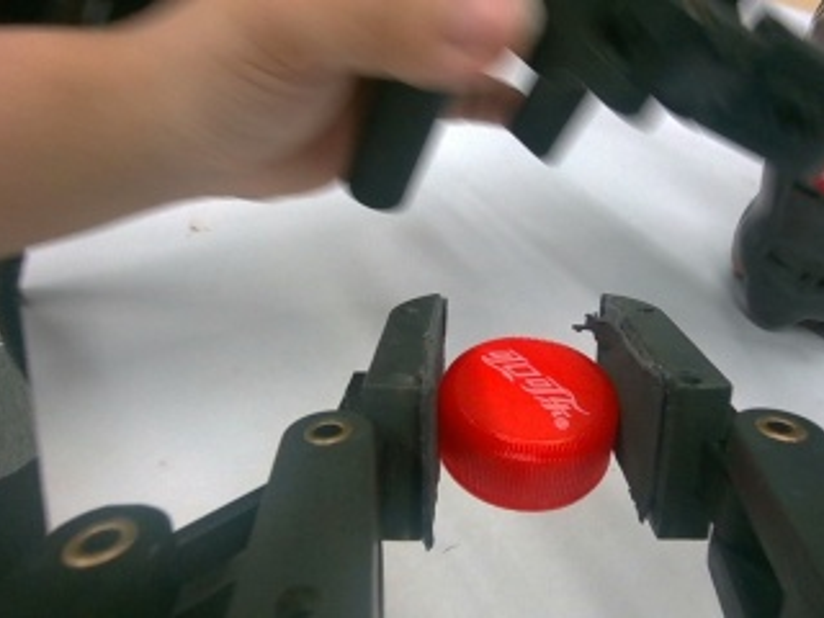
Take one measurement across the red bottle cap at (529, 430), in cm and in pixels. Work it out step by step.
Physical span ≈ 2.9 cm
Endpoints: (529, 338), (529, 511)
Apparent span = 511 - 338 = 173 px
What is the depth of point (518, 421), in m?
0.084
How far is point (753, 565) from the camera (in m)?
0.066
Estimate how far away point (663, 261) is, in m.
0.237
